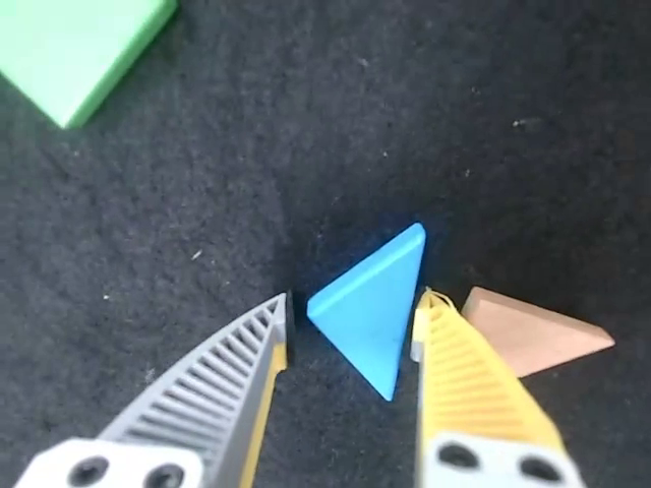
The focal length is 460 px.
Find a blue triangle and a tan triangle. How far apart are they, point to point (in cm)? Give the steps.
Blue triangle: at (371, 299), depth ≈ 11.2 cm
Tan triangle: at (534, 337), depth ≈ 11.2 cm
Gap in the image plane ≈ 4.0 cm
Depth gap = 11.2 - 11.2 = 0.0 cm
Straight-line distance = sqrt(gap in the image plane^2 + depth gap^2) = sqrt(4.0^2 + 0.0^2) = 4.0 cm
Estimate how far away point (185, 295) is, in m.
0.120
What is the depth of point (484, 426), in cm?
8.3
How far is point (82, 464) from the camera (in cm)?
7.1
